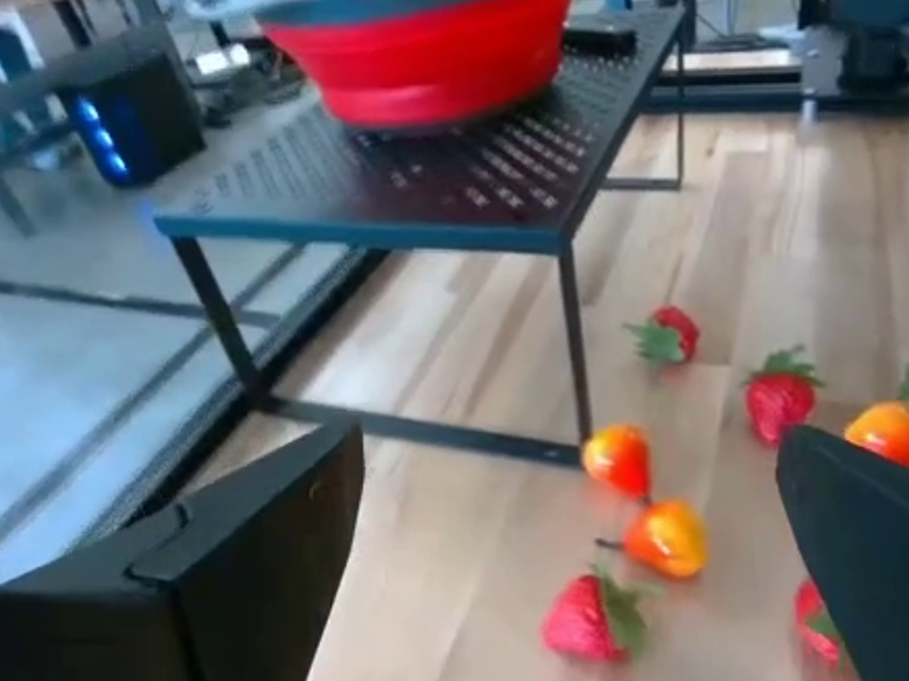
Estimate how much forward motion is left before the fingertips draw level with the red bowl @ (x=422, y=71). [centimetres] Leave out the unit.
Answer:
25.4
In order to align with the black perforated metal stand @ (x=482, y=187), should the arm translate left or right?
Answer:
left
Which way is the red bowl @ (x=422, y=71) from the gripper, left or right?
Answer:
left
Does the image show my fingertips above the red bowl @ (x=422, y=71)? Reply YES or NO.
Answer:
NO
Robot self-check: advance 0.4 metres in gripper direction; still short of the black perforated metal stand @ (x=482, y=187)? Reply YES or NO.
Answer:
NO
